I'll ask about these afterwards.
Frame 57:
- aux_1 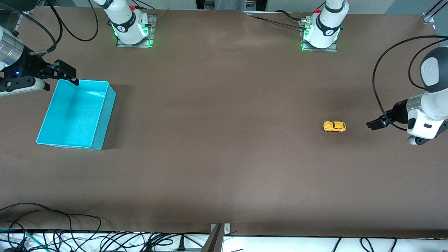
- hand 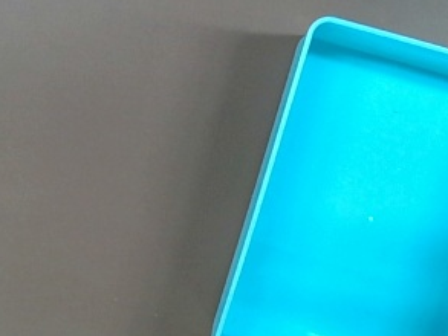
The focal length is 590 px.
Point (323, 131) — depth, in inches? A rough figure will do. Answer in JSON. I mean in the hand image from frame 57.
{"result_in": 22}
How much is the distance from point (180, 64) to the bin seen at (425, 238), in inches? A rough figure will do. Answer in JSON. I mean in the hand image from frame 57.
{"result_in": 11}
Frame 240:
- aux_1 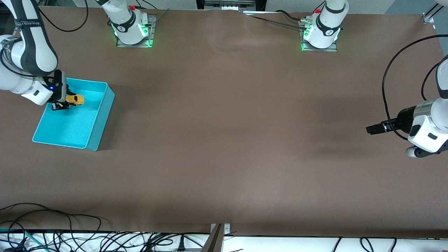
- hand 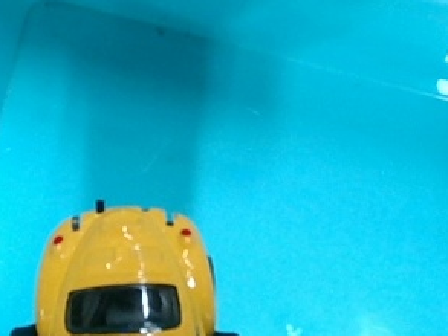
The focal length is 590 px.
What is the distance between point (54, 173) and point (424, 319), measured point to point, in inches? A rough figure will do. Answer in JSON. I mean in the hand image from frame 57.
{"result_in": 15}
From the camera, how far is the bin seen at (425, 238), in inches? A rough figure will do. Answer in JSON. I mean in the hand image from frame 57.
{"result_in": 23}
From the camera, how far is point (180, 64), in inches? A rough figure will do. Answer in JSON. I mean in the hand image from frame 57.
{"result_in": 21}
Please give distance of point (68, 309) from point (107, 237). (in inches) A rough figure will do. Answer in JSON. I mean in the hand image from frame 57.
{"result_in": 3}
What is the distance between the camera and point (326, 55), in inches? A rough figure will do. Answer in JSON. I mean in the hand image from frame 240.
{"result_in": 10}
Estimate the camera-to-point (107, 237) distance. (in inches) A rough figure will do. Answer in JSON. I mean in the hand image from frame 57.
{"result_in": 22}
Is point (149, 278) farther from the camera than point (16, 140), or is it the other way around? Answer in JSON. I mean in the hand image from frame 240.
{"result": "point (16, 140)"}
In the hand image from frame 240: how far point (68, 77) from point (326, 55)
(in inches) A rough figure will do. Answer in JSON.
{"result_in": 4}
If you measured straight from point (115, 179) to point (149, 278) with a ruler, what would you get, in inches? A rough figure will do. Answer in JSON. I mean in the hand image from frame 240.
{"result_in": 5}
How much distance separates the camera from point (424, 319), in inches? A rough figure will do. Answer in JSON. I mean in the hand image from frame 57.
{"result_in": 23}
